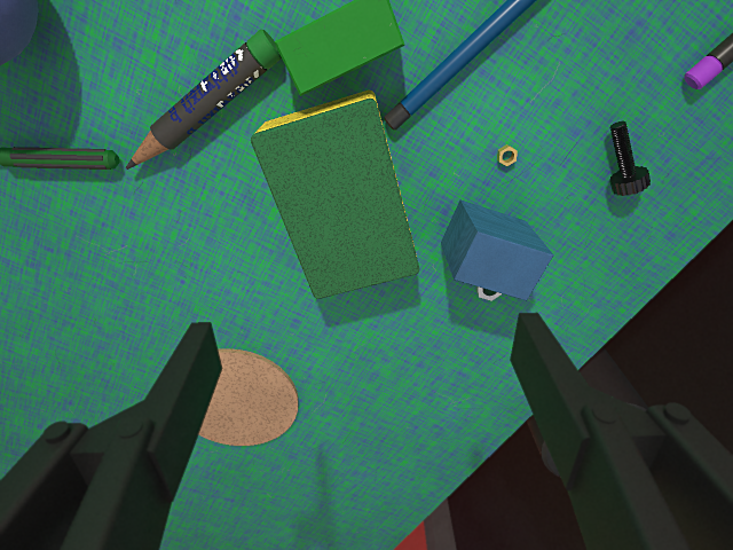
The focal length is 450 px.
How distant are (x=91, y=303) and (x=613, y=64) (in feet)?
1.128

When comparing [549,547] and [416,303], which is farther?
[549,547]

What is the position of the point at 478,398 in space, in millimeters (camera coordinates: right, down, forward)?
(86, 95, 350)

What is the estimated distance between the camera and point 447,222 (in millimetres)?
278

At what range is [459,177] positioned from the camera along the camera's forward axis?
0.264m

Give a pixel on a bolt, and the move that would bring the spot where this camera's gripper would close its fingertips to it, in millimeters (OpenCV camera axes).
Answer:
(627, 172), offset (144, -76, 118)

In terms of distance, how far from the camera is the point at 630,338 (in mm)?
693

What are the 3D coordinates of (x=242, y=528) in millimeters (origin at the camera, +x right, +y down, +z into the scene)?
(-117, 240, 429)

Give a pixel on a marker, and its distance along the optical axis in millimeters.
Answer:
(209,96), 226 millimeters

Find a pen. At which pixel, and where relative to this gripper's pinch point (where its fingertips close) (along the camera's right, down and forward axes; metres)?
[457, 61], offset (0.045, -0.125, 0.092)

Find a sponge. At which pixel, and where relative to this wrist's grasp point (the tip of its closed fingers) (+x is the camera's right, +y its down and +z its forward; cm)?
[338,194], offset (-1.4, -6.1, 9.9)

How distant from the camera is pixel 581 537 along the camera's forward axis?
0.622 m

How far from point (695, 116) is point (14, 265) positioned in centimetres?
41.4

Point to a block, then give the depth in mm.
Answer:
(494, 251), 235 mm

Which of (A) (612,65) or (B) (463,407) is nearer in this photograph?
(A) (612,65)

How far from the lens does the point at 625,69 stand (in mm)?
236

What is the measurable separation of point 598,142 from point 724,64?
6.4 cm

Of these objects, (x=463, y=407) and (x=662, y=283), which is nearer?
(x=662, y=283)

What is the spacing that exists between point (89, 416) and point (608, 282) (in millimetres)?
394

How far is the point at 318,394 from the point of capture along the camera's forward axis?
34.6cm

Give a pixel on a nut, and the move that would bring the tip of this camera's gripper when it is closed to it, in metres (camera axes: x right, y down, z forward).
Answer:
(511, 158), offset (0.082, -0.085, 0.124)

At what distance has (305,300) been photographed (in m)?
0.304

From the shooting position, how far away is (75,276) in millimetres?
293
